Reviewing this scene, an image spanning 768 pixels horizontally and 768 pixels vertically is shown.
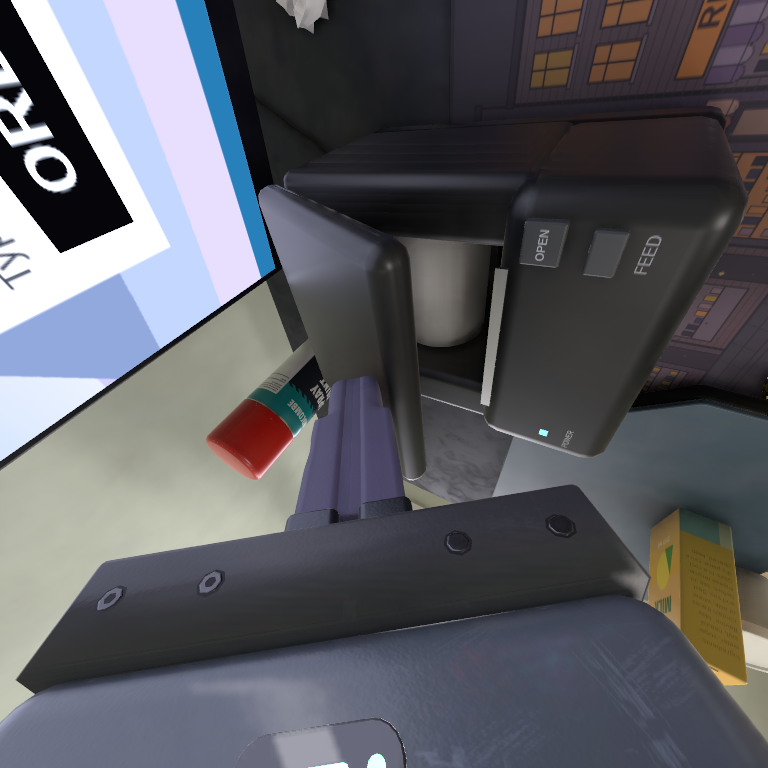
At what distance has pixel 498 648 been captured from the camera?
43mm

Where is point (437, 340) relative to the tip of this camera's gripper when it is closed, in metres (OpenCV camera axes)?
(0.048, -0.039, 0.076)

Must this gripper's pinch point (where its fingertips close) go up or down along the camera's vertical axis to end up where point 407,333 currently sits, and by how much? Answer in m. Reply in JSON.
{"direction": "up", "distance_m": 0.028}

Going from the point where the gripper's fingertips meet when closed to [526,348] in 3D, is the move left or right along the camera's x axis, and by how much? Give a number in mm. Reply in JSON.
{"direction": "right", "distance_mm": 78}

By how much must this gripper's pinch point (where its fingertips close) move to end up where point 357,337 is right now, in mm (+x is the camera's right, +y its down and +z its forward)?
(0, -29, -11)

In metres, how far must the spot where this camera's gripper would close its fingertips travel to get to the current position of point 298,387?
0.203

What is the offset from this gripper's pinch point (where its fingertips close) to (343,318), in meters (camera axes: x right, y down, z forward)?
(-0.006, -0.038, -0.008)

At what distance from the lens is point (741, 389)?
9.37 inches

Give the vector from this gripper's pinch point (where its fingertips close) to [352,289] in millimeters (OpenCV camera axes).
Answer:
(0, -43, -33)

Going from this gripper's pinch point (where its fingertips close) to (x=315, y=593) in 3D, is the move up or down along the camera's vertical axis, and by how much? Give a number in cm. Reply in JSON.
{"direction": "down", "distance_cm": 2.4}

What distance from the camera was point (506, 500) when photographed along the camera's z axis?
6.4 centimetres

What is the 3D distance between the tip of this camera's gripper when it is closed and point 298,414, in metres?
0.200

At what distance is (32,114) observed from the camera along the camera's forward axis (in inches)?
4.71

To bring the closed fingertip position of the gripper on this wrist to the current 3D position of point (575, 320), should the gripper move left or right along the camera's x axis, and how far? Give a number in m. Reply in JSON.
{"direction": "right", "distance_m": 0.089}

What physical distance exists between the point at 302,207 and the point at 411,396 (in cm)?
9.0

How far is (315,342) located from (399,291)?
0.121 meters

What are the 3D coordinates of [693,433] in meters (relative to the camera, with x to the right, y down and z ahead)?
(0.235, 0.038, 0.254)

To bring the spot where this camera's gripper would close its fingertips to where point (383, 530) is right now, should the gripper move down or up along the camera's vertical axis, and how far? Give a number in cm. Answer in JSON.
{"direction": "down", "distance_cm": 1.8}

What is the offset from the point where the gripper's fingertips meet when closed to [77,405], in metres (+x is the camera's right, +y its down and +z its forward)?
(-0.144, 0.001, 0.016)

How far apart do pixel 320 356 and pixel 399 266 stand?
134mm
